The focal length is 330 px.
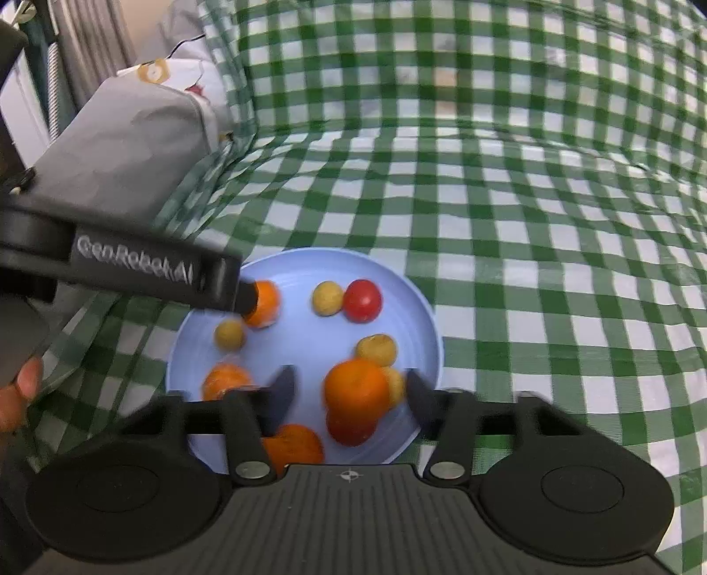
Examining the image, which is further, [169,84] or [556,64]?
[169,84]

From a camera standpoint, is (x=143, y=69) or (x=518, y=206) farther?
(x=143, y=69)

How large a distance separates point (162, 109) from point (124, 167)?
110 mm

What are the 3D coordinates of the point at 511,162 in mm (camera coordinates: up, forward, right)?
(179, 381, 216)

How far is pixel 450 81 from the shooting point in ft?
1.369

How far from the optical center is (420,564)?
3.5 centimetres

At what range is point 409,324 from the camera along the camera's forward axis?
0.765ft

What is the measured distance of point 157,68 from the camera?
41.6cm

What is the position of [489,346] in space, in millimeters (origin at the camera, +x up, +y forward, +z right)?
(-38, 228, 103)

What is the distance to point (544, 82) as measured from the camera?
0.369m

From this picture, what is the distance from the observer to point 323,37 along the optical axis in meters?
0.402

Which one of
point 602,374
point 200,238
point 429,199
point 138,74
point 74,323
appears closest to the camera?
point 602,374

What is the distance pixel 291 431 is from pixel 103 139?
0.395 m

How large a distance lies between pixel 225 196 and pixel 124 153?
0.148 meters

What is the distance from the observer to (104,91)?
1.053ft

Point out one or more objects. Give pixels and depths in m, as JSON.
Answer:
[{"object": "orange", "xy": [356, 389], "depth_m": 0.177}, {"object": "light blue plate", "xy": [416, 310], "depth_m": 0.234}, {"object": "red fruit", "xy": [351, 427], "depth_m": 0.179}]

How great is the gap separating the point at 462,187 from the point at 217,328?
29.9 cm

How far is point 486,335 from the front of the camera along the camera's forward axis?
9.25 inches
